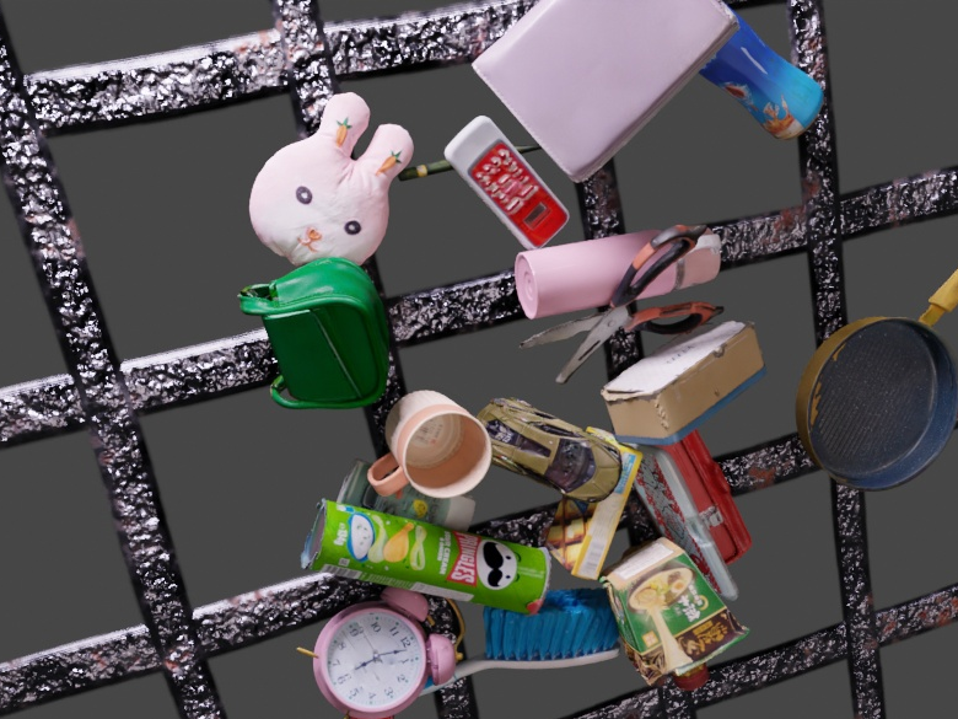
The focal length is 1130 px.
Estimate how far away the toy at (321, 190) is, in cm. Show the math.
Opposite edges: (393, 123), (292, 265)
True size parallel to the image plane ≈ 15.6 cm
Size in pixels = sqrt((393 - 292)^2 + (265 - 123)^2) = 174 px
Distance from the camera = focal length * true size / size in pixels = 1130 * 15.6 / 174 = 101.3 cm
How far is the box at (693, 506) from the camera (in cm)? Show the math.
Opposite edges: (640, 444), (735, 600)
True size parallel to the image plane ≈ 19.2 cm
Size in pixels = sqrt((735 - 640)^2 + (600 - 444)^2) = 183 px
Distance from the camera = focal length * true size / size in pixels = 1130 * 19.2 / 183 = 118.6 cm
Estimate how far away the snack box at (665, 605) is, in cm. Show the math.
Opposite edges: (613, 566), (704, 682)
True size parallel to the image plane ≈ 14.9 cm
Size in pixels = sqrt((704 - 613)^2 + (682 - 566)^2) = 147 px
Distance from the camera = focal length * true size / size in pixels = 1130 * 14.9 / 147 = 114.5 cm
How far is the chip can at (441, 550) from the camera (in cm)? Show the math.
Opposite edges: (308, 534), (548, 587)
True size parallel to the image plane ≈ 24.0 cm
Size in pixels = sqrt((548 - 308)^2 + (587 - 534)^2) = 246 px
Distance from the camera = focal length * true size / size in pixels = 1130 * 24.0 / 246 = 110.2 cm
